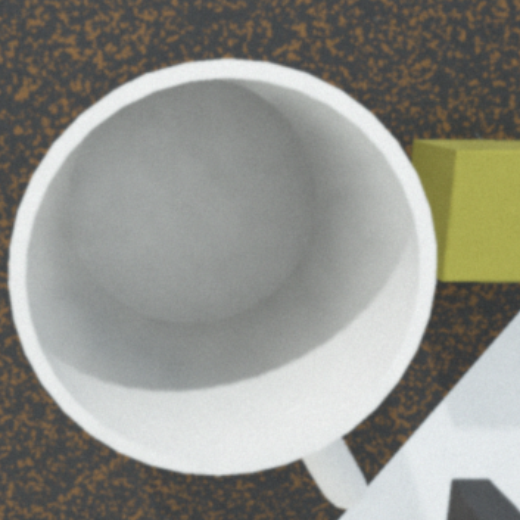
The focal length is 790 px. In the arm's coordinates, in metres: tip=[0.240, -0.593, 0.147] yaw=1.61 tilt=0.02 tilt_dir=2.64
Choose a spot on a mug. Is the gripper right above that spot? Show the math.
Mug: at (224, 271)
Going straight down, the gripper lands at: (177, 300)
Gap right in the image ~ 0.014 m
Gap up in the image ~ 0.009 m
Image right, in the arm's axes = (cos(yaw), sin(yaw)) = (cos(1.61), sin(1.61)) = (-0.039, 0.999)
Image up, in the arm's axes = (-sin(yaw), cos(yaw)) = (-0.999, -0.039)
Move = gap right * image right + gap up * image up = 0.014 * (-0.039, 0.999) + 0.009 * (-0.999, -0.039) = (-0.010, 0.014) m
Target = tip + move = (0.240, -0.593) + (-0.010, 0.014) = (0.230, -0.579) m
Distance to move = sqrt((-0.010)**2 + 0.014**2) = 0.017 m
Lined up (within 0.02 m)? 0.017 < 0.02, so yes
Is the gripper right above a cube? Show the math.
Cube: at (503, 206)
Going straight down, the gripper lands at: (177, 300)
Gap right in the image ~ 0.084 m
Gap up in the image ~ 0.035 m
Image right, in the arm's axes = (cos(yaw), sin(yaw)) = (cos(1.61), sin(1.61)) = (-0.039, 0.999)
Image up, in the arm's axes = (-sin(yaw), cos(yaw)) = (-0.999, -0.039)
Move = gap right * image right + gap up * image up = 0.084 * (-0.039, 0.999) + 0.035 * (-0.999, -0.039) = (-0.038, 0.083) m
Target = tip + move = (0.240, -0.593) + (-0.038, 0.083) = (0.202, -0.510) m
Distance to move = sqrt((-0.038)**2 + 0.083**2) = 0.091 m
Lined up (within 0.02 m)? 0.091 >= 0.02, so no
